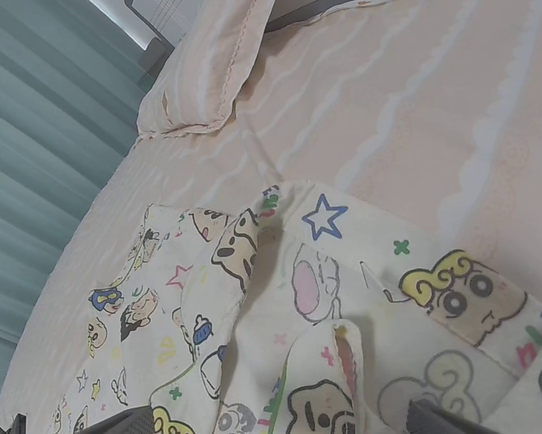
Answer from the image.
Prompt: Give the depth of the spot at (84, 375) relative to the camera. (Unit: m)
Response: Approximately 0.248m

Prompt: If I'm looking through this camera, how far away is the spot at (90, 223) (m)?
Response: Approximately 0.779m

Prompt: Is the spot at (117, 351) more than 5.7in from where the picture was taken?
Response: Yes

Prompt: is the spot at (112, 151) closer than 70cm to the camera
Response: No

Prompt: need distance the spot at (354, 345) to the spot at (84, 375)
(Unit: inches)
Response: Approximately 13.0in

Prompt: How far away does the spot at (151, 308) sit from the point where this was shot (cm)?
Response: Approximately 22.3cm

